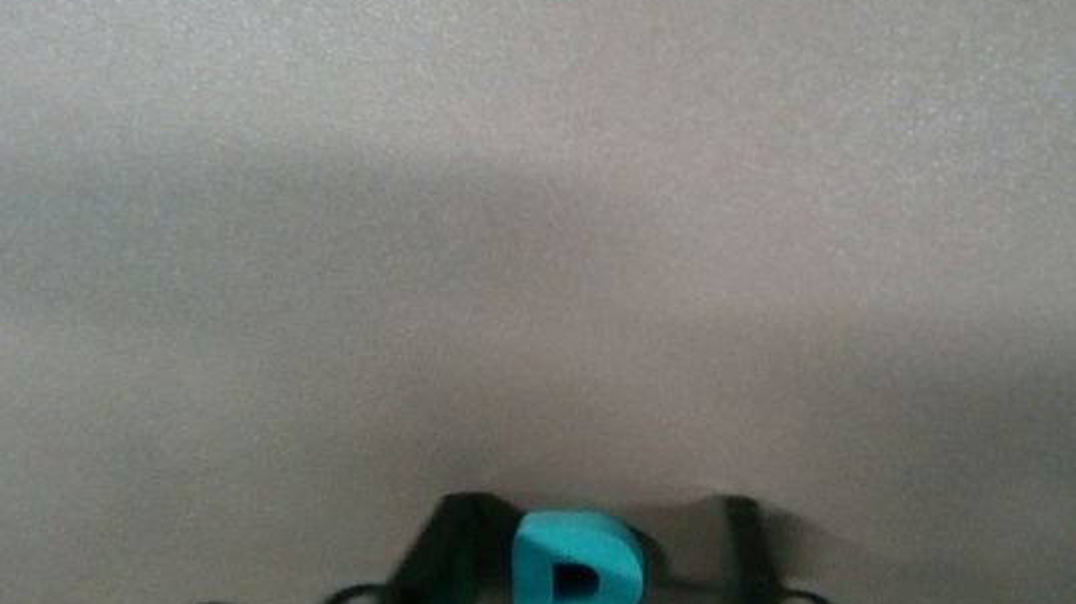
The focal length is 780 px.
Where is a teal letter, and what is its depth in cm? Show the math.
Location: (587, 550)
Edge pixels: (515, 603), (640, 600)
Apparent size = sqrt((640 - 515)**2 + (603 - 600)**2) = 125 px
True size ~ 2.4 cm
Depth = focal length * true size / apparent size = 780 * 2.4 / 125 = 15.0 cm
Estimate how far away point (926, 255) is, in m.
0.14
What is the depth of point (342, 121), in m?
0.14
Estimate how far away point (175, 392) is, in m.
0.15
